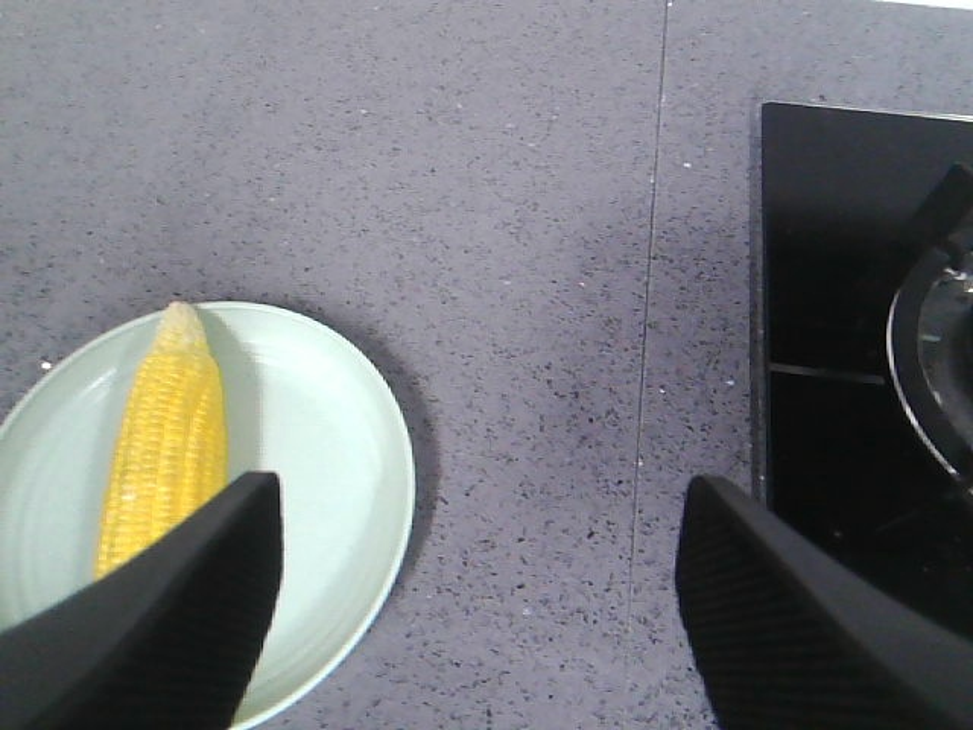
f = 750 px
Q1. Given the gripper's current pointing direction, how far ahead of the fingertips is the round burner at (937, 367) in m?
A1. 0.232

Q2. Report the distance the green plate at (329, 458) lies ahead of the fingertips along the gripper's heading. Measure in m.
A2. 0.212

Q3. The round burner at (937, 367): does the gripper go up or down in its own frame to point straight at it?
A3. down

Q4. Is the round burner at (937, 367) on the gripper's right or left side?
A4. right

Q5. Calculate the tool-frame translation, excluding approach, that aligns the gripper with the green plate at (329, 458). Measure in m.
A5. 0.070 left, 0.111 down

